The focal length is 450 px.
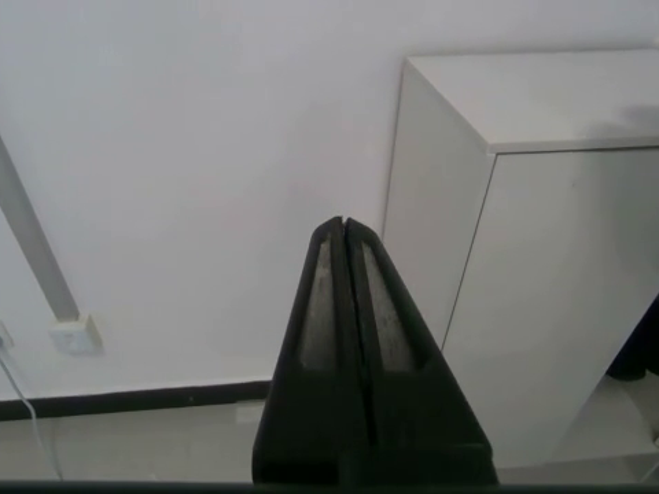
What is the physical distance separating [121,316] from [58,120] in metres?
0.426

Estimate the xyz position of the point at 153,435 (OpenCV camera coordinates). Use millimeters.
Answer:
(-433, 462, 1063)

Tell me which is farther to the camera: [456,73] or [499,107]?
[456,73]

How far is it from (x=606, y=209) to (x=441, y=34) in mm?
354

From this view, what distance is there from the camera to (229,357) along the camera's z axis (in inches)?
40.94

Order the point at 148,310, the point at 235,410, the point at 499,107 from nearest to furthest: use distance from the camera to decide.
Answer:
the point at 499,107 < the point at 148,310 < the point at 235,410

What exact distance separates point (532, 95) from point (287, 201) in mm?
426

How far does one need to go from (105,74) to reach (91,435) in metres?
0.871

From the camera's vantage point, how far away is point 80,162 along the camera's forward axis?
702 mm

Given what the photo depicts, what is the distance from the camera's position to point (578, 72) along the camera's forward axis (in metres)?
0.582

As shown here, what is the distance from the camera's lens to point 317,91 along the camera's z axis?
690mm

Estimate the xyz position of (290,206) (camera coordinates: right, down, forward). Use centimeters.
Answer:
(-7.3, -7.3, 80.8)

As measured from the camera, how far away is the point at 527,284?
1.733 ft

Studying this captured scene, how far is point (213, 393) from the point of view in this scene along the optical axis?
1.095m

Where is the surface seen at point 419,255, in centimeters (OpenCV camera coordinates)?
(12.8, 1.3, 65.3)

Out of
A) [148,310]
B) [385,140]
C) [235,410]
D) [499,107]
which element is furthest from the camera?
[235,410]

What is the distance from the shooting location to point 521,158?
42.4cm

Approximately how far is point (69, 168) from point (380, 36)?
1.740 feet

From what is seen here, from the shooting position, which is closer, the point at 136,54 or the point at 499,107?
the point at 499,107

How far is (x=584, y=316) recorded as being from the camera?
0.589 metres

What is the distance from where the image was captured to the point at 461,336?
1.876 feet

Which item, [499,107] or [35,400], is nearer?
[499,107]

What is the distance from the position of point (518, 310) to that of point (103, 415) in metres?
1.031
